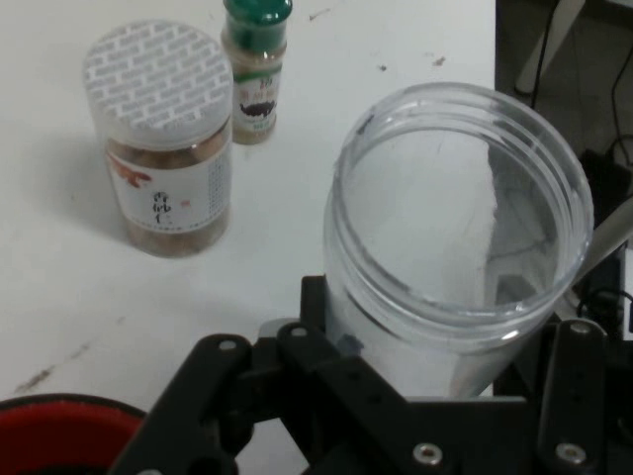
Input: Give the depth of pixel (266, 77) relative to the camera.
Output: 349 millimetres
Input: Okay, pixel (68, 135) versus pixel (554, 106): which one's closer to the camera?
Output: pixel (68, 135)
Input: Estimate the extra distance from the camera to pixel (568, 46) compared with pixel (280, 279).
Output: 928 millimetres
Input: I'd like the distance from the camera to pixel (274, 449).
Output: 304 millimetres
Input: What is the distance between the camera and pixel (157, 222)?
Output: 313 millimetres
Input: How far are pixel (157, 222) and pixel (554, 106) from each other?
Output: 1066 millimetres
